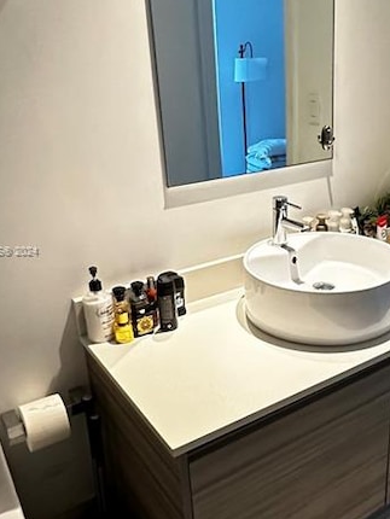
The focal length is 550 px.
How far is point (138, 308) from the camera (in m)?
1.44
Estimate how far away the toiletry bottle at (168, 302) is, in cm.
143.5
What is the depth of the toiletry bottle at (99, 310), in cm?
137.7
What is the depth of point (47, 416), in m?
1.42
